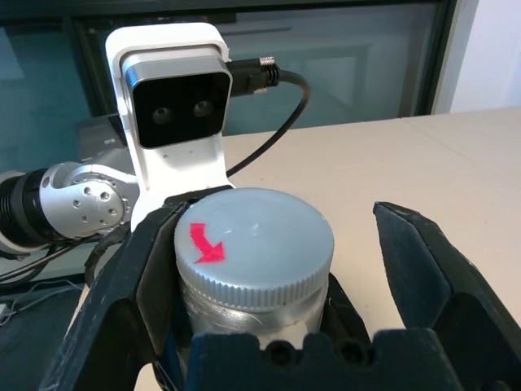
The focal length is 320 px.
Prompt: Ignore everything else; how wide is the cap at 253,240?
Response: Approx. 4.7 cm.

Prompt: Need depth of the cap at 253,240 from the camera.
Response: Approx. 9.8 cm.

